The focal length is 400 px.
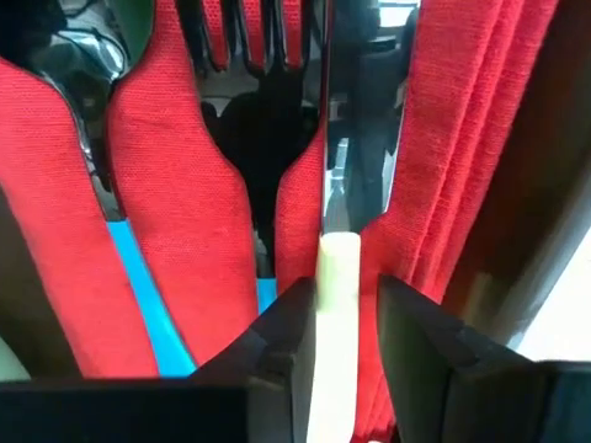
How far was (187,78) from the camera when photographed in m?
0.081

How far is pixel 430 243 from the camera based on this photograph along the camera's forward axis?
0.320ft

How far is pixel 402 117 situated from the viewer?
0.082m

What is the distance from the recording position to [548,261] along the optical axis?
0.091 metres

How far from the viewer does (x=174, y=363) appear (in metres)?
0.131

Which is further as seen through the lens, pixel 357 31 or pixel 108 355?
pixel 108 355

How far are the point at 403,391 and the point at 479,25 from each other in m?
0.071

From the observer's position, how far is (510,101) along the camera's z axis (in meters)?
0.078

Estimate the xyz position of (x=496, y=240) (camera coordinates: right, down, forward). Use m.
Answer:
(0.049, 0.005, 0.095)

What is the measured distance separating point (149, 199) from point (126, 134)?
16 mm

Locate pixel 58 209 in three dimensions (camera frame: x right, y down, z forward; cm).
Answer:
(-5.9, -0.3, 9.9)

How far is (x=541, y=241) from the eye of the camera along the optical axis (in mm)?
89

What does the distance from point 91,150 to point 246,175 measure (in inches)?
1.38

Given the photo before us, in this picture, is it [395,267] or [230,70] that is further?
[395,267]

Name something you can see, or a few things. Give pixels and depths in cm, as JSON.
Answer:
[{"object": "spoon", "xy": [76, 62], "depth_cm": 8.0}, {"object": "cream-handled knife", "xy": [337, 265], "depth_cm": 10.1}, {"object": "fork", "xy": [237, 74], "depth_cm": 7.9}]

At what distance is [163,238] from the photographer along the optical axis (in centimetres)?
10.2
